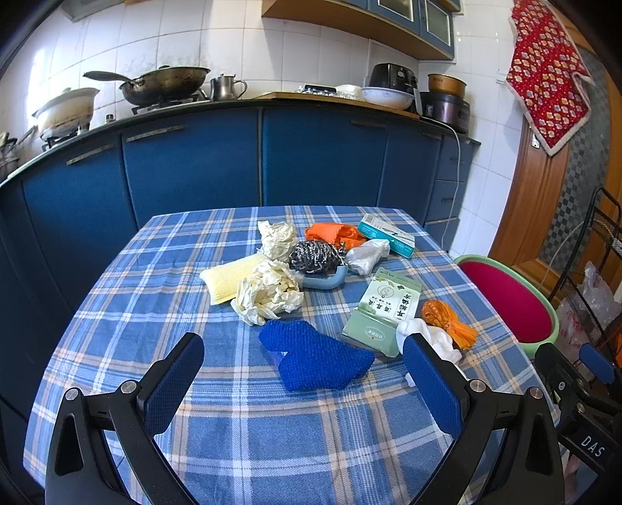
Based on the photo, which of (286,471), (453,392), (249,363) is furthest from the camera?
(249,363)

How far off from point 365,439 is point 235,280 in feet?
0.666

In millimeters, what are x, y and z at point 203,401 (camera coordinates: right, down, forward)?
(-81, 109, 157)

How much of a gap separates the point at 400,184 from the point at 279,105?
60.1 centimetres

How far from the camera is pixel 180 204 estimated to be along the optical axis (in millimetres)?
578

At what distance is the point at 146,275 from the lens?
285 millimetres

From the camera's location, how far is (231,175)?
607 mm

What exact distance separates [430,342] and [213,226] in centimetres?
38.2

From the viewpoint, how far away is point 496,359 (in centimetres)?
17.9

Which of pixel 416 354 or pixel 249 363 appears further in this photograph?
pixel 249 363

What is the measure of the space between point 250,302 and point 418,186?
1.015 metres

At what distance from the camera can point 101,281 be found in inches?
10.59

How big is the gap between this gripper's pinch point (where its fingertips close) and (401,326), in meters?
0.089

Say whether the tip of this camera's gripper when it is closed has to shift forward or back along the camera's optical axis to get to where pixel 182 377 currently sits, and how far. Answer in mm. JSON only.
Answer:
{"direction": "back", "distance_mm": 50}

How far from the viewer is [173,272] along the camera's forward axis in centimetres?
29.3

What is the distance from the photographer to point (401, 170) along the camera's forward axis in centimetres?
86.8

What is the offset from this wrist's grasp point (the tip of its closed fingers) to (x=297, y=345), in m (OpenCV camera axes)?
(-0.006, 0.026, 0.043)

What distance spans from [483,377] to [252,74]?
126.0 cm

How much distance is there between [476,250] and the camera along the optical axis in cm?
122.7

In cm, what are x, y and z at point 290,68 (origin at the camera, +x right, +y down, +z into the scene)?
(-7.4, -95.5, 87.5)

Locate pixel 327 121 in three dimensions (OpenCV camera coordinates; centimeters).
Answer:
(6.8, -43.6, 62.9)

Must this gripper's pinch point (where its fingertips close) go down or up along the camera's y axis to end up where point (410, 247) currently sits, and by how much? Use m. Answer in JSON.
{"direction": "up", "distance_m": 0.061}

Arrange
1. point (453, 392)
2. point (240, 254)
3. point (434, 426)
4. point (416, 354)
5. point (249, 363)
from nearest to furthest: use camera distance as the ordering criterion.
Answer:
point (453, 392), point (416, 354), point (434, 426), point (249, 363), point (240, 254)

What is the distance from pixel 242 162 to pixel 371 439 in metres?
0.655

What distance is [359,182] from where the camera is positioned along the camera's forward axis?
810 millimetres

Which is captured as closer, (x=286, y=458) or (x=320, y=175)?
(x=286, y=458)

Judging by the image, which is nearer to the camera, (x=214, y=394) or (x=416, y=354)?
(x=416, y=354)
